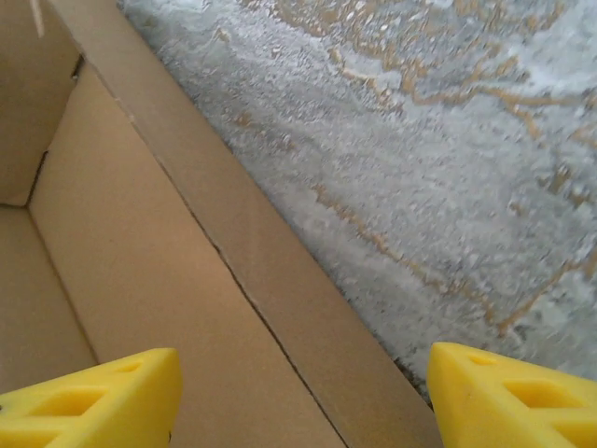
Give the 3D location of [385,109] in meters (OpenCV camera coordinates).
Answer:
(0.028, -0.037, 0.117)

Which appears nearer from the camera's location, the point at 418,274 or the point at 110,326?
the point at 418,274

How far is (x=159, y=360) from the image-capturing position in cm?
8.3

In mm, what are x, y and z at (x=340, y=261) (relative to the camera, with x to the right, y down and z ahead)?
(14, 13, 129)

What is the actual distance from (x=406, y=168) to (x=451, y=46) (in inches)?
1.47

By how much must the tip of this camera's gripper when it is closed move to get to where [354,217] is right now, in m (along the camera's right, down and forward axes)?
(0.018, -0.038, 0.032)

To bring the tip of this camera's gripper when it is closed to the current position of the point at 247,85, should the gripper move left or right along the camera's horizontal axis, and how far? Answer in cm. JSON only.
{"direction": "left", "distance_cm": 2.2}

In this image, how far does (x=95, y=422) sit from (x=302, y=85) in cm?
11.8

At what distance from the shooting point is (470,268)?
0.347ft

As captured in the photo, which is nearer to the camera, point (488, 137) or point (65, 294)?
point (488, 137)

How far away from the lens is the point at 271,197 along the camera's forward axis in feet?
0.472

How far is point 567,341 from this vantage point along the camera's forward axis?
9.4cm

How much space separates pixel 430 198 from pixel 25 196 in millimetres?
252

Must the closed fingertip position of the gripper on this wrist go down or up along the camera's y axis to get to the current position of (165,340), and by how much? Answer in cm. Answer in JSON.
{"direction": "down", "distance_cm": 1.9}

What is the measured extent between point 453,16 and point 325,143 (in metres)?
0.054

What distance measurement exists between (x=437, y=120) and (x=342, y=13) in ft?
0.168

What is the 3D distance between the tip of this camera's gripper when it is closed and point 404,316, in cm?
4.1

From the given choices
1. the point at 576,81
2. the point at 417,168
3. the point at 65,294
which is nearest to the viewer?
the point at 576,81

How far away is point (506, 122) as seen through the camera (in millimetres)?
99

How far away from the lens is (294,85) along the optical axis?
0.136m

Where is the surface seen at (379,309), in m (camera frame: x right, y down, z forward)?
(0.027, 0.028, 0.122)

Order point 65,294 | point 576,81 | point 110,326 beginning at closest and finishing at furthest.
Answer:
point 576,81
point 110,326
point 65,294

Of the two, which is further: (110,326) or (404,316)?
(110,326)

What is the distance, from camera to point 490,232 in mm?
102

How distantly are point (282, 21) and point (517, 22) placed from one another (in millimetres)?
80

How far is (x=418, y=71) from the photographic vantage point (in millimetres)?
111

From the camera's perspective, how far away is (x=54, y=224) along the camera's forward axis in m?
0.225
